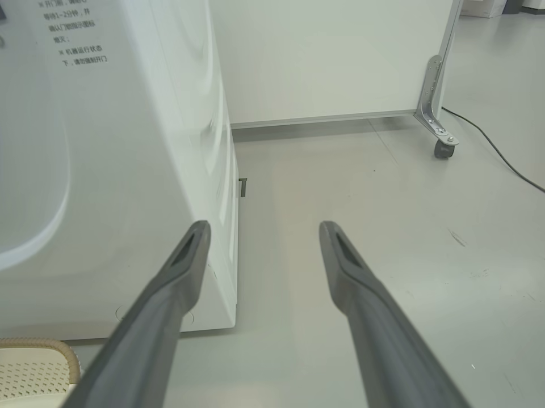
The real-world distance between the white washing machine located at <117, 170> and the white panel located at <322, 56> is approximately 0.657 m.
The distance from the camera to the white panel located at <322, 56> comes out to 0.708 m.
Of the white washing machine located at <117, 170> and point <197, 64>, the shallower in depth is the white washing machine located at <117, 170>.
